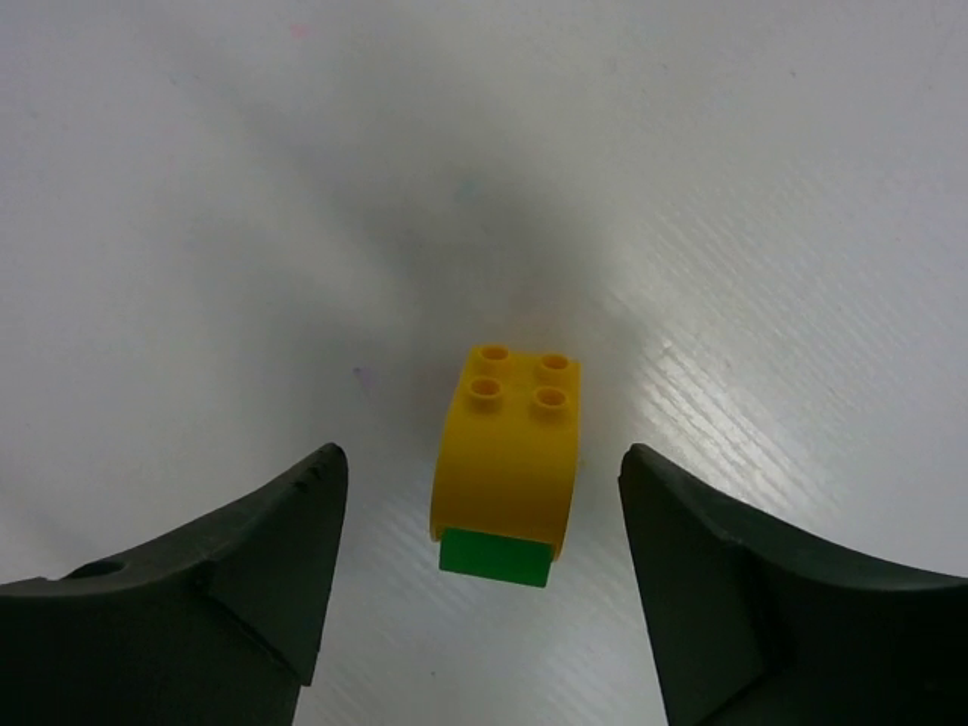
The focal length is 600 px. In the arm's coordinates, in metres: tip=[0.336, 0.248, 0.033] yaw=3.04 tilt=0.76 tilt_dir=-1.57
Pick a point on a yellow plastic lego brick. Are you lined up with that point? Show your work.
Yellow plastic lego brick: at (508, 446)
Going straight down, the gripper lands at: (483, 460)
Error right in the image ≈ 0.006 m
Error up in the image ≈ 0.006 m
Image right, in the arm's axes = (cos(yaw), sin(yaw)) = (cos(3.04), sin(3.04)) = (-0.995, 0.101)
Image up, in the arm's axes = (-sin(yaw), cos(yaw)) = (-0.101, -0.995)
Move = error right × image right + error up × image up = 0.006 × (-0.995, 0.101) + 0.006 × (-0.101, -0.995) = (-0.007, -0.005) m
Goal = tip + move = (0.336, 0.248) + (-0.007, -0.005) = (0.329, 0.243) m
Distance to move = √((-0.007)² + (-0.005)²) = 0.009 m
Lined up (within 0.02 m)? 0.009 < 0.02, so yes
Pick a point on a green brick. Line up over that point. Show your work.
Green brick: at (469, 552)
Going straight down, the gripper lands at: (483, 460)
Error right in the image ≈ -0.003 m
Error up in the image ≈ -0.021 m
Image right, in the arm's axes = (cos(yaw), sin(yaw)) = (cos(3.04), sin(3.04)) = (-0.995, 0.101)
Image up, in the arm's axes = (-sin(yaw), cos(yaw)) = (-0.101, -0.995)
Move = error right × image right + error up × image up = -0.003 × (-0.995, 0.101) + (-0.021) × (-0.101, -0.995) = (0.005, 0.021) m
Goal = tip + move = (0.336, 0.248) + (0.005, 0.021) = (0.341, 0.269) m
Distance to move = √(0.005² + 0.021²) = 0.022 m
Already lined up (within 0.02 m)? 0.022 ≥ 0.02, so no
